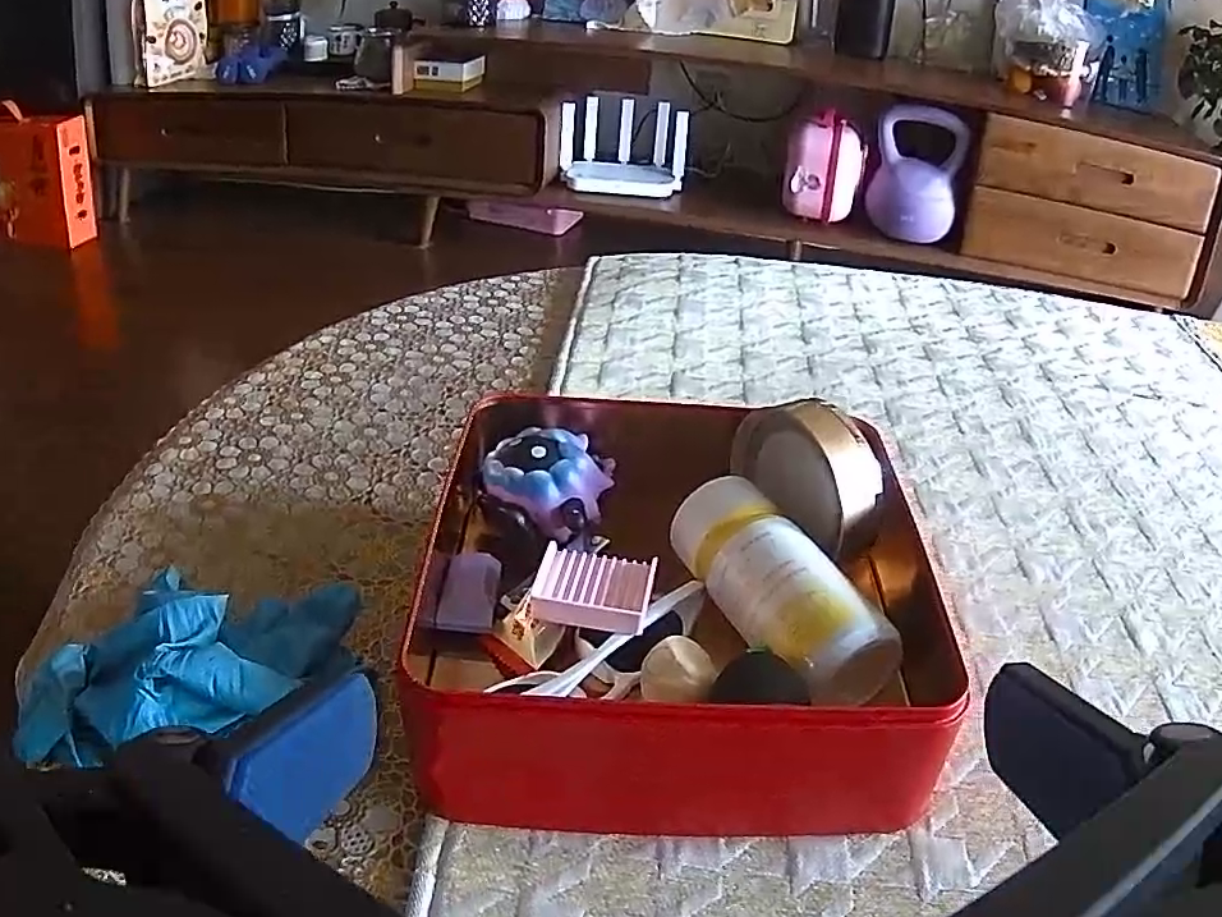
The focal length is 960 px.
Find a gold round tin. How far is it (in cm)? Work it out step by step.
Location: (808, 470)
Opposite edges: (754, 412), (874, 515)
Span in pixels = √((874 - 754)² + (515 - 412)²) = 158 px
True span ≈ 6.7 cm
Distance = focal length × true span / span in pixels = 960 × 6.7 / 158 = 40.7 cm
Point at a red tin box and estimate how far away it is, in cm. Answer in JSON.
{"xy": [678, 764], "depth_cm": 28.2}
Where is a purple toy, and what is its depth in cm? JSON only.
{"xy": [543, 476], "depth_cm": 38.7}
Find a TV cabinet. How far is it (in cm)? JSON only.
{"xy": [1089, 195], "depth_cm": 167.5}
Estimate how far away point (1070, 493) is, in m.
0.51
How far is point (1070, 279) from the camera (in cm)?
175.7
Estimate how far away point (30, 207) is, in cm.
183.1
